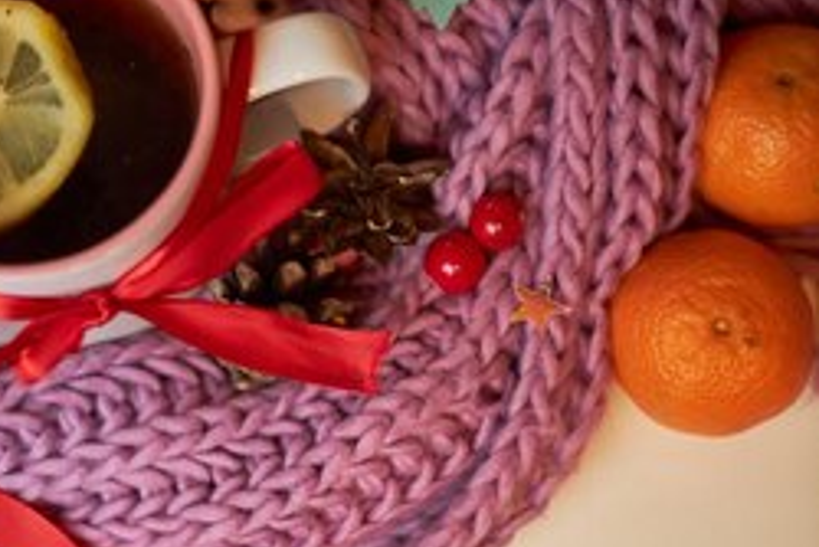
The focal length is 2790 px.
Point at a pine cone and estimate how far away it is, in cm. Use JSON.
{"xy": [339, 224], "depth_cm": 64.7}
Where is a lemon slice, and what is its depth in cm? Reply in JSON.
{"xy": [4, 109], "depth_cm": 61.5}
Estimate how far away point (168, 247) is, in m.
0.609
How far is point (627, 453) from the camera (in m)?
0.669
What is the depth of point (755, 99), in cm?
64.2
